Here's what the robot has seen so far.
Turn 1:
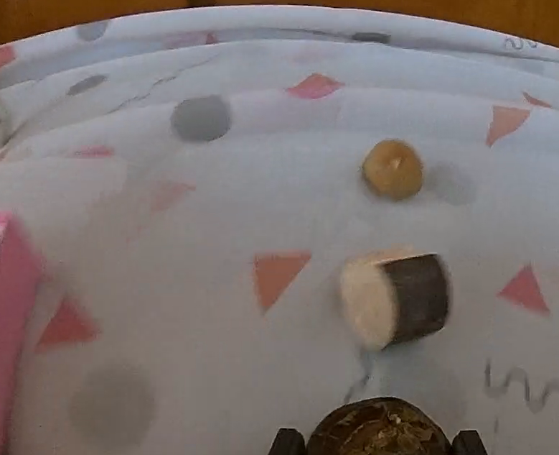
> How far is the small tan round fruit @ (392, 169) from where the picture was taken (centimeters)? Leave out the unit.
18.9
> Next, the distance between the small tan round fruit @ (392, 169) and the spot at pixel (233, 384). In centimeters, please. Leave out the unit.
11.3
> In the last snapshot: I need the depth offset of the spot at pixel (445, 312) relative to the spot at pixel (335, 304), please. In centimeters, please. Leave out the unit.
-3.0
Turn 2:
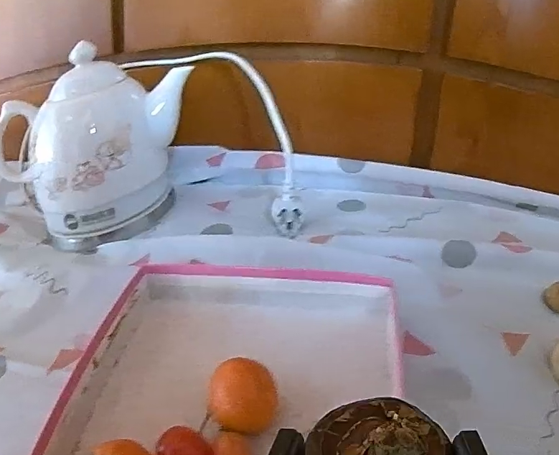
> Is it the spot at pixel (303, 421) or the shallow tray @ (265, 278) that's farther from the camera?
shallow tray @ (265, 278)
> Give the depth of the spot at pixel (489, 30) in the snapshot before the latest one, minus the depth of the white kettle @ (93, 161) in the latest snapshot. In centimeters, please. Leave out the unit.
-6.6
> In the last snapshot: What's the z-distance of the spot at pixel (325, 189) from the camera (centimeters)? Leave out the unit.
48.7
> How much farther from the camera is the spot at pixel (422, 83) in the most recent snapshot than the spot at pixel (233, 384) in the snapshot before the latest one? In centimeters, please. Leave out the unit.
32.3
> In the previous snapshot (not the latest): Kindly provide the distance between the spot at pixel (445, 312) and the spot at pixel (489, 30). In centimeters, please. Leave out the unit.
30.0
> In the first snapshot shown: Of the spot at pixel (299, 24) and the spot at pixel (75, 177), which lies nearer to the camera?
spot at pixel (75, 177)
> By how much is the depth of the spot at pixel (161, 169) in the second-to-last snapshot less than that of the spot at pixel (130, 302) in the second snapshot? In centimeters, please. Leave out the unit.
9.3
